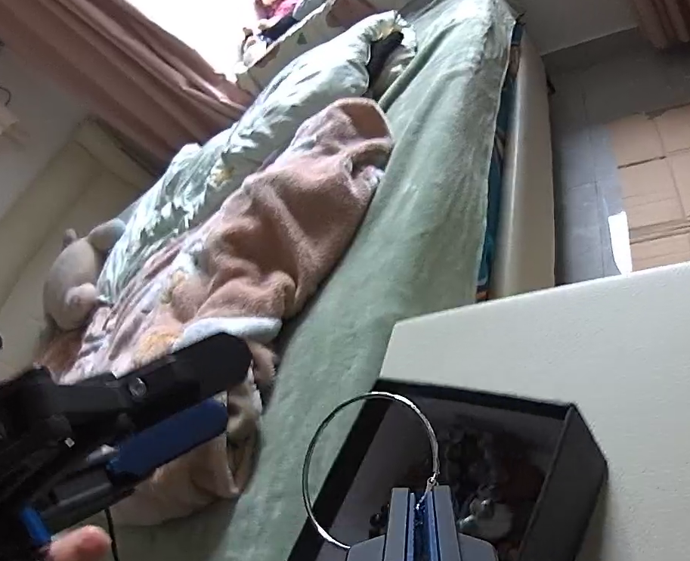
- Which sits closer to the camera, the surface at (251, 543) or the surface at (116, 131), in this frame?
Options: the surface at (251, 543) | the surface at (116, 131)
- the surface at (251, 543)
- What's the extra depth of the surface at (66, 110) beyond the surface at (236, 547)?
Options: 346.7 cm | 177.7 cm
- 177.7 cm
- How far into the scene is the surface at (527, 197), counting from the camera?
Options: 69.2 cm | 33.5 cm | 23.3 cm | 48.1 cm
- 69.2 cm
